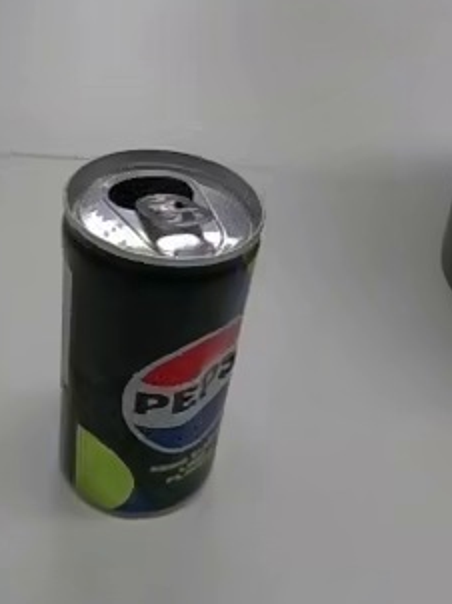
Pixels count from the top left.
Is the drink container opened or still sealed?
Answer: It has been opened.
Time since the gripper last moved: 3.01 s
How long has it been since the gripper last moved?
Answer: 3.01 s
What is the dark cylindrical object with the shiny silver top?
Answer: A Pepsi can
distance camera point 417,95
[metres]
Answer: The distance from the camera to point 417,95 comes out to 0.54 metres.
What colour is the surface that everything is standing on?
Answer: White or light grey
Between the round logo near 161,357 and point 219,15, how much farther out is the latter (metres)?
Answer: Seen from the camera, point 219,15 lies further off than the round logo near 161,357 by about 0.40 metres.
